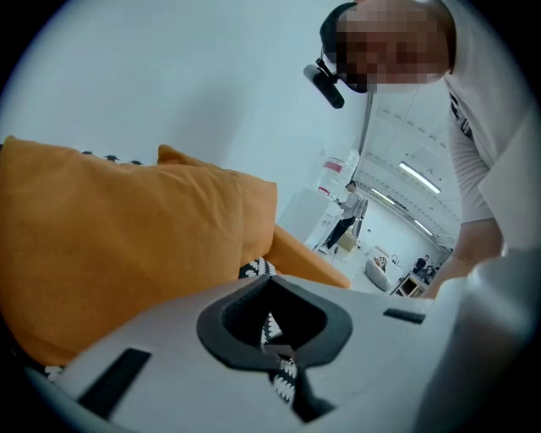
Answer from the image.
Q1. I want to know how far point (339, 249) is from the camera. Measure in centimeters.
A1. 234.1 centimetres

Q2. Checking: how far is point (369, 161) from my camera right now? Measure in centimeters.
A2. 307.1 centimetres

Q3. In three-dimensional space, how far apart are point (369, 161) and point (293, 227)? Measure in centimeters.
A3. 395.1 centimetres

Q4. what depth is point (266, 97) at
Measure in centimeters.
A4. 36.6 centimetres

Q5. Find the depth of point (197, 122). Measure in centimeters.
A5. 26.2 centimetres

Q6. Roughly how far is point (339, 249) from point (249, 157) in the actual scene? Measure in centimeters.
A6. 255.1 centimetres

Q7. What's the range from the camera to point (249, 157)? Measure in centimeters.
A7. 48.9 centimetres

